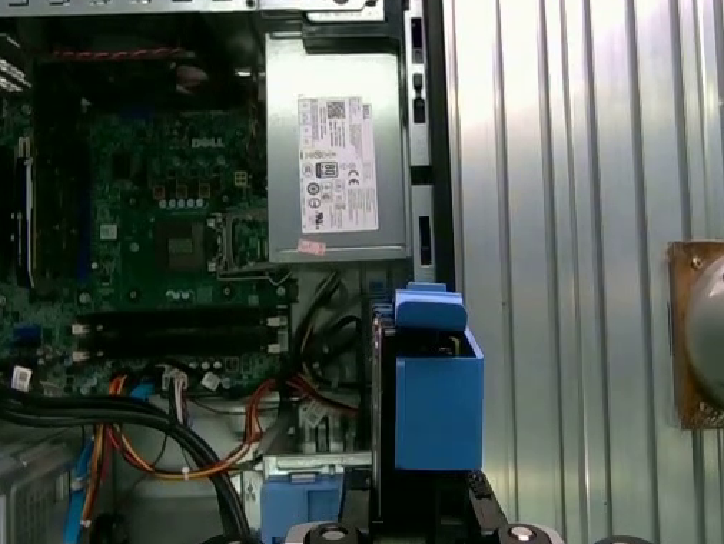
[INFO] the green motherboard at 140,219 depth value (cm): 46
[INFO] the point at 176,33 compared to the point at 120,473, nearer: point at 176,33
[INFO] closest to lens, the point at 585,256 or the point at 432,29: point at 432,29
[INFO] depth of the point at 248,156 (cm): 46
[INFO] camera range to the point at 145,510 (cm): 46
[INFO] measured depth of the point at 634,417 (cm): 47
